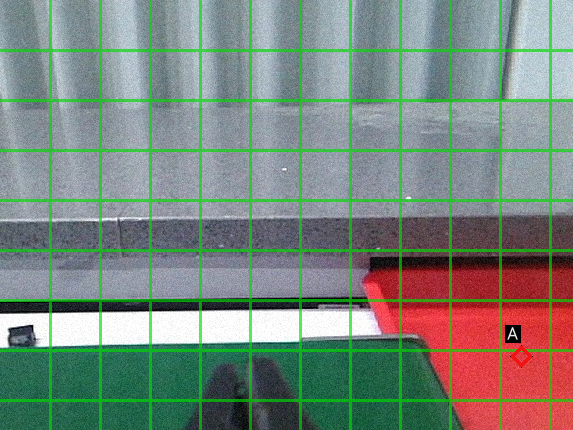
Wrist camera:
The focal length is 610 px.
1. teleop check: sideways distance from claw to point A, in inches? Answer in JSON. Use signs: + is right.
{"right_in": 8.4}
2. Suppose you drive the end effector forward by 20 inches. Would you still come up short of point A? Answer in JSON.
{"answer": false}
